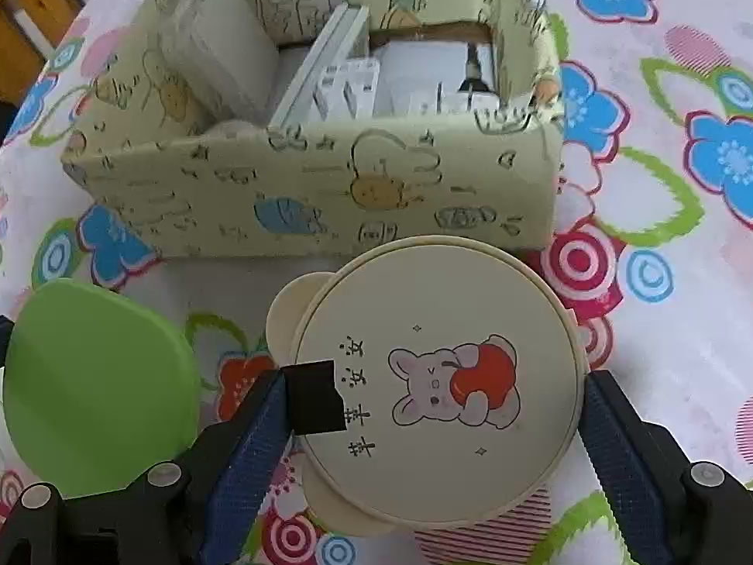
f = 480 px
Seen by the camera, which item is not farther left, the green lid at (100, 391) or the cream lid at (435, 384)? the cream lid
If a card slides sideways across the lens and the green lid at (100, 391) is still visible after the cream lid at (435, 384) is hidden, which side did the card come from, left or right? right
